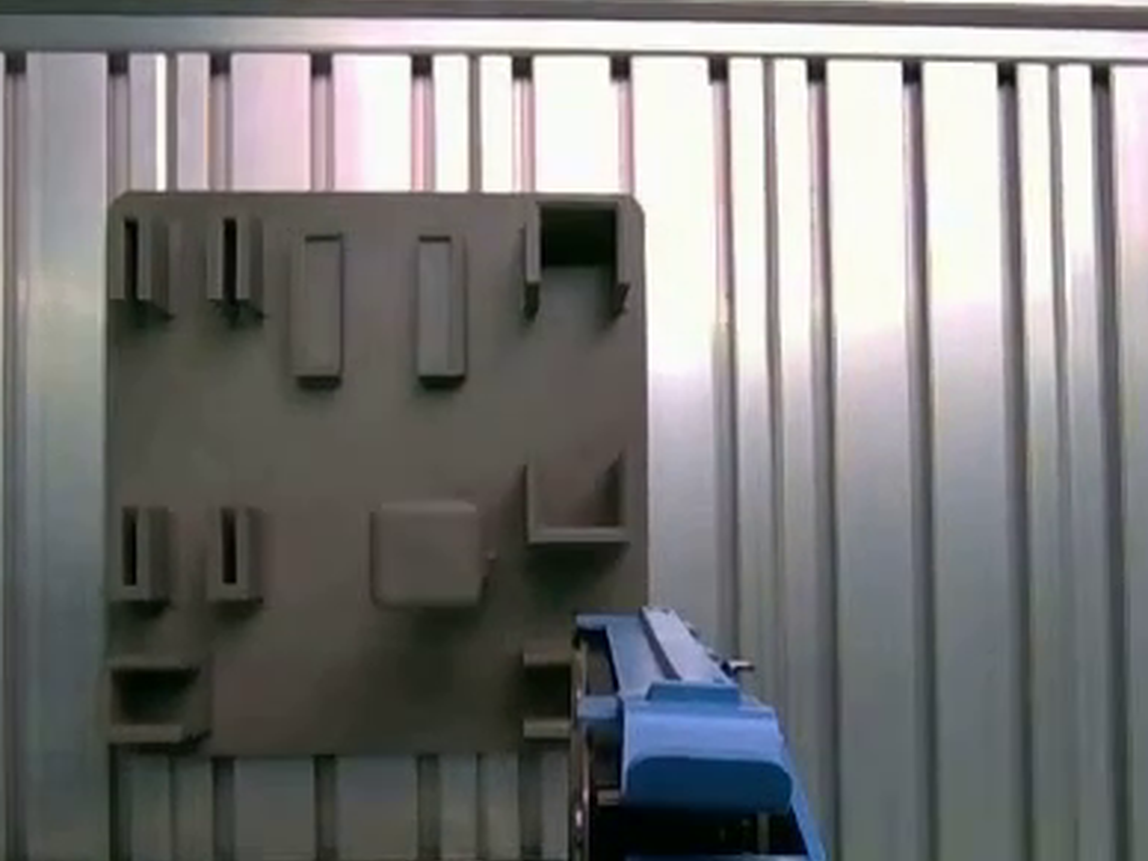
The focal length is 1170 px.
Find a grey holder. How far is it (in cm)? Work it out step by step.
Pixel: (380, 392)
Edge pixels: (377, 196), (377, 750)
Size in pixels = 750 - 196 = 554 px
Real size ≈ 21.4 cm
Depth = focal length * real size / size in pixels = 1170 * 21.4 / 554 = 45.2 cm
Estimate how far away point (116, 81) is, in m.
0.46
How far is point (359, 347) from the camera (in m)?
0.45
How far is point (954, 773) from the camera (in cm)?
47.0
